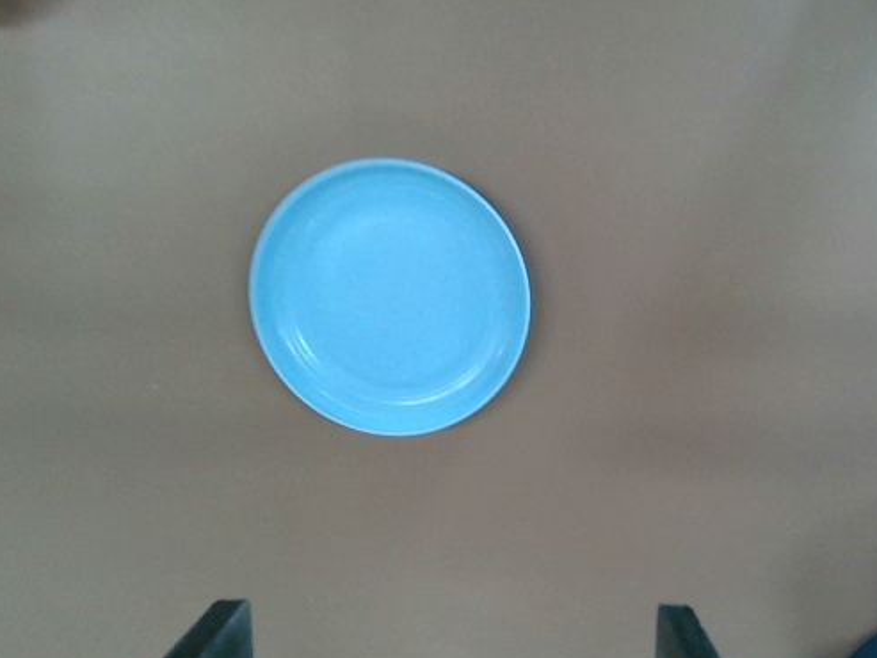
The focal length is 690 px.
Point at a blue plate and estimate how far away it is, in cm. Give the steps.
Position in the image: (388, 283)
Endpoints: (249, 297), (529, 297)
Apparent span = 529 - 249 = 280 px
Actual span: about 20.3 cm
Depth = focal length * actual span / apparent span = 690 * 20.3 / 280 = 50.0 cm
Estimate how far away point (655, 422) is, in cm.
53.3
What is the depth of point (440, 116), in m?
0.475
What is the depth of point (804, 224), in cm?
48.8
